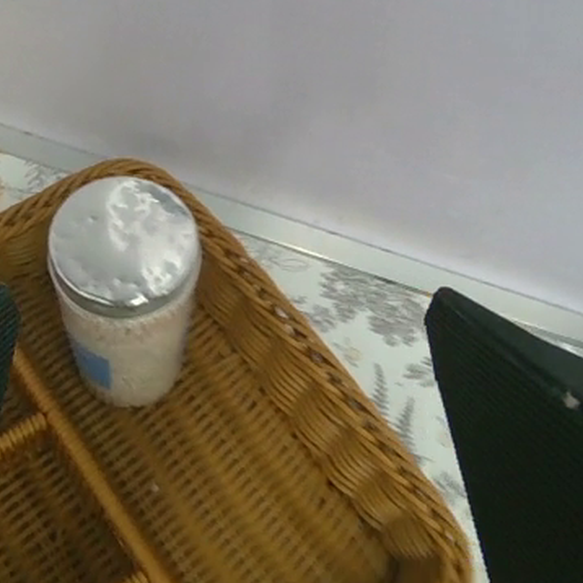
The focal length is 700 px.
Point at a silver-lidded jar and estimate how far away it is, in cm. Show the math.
Location: (122, 230)
Edge pixels: (57, 292), (192, 292)
Size in pixels = 192 − 57 = 135 px
Physical size ≈ 5.1 cm
Depth = focal length × physical size / size in pixels = 700 × 5.1 / 135 = 26.4 cm
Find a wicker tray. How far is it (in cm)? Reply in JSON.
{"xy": [243, 490], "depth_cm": 37.3}
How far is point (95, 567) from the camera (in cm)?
34.1
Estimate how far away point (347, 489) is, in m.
0.371
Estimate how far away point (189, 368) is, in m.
0.400
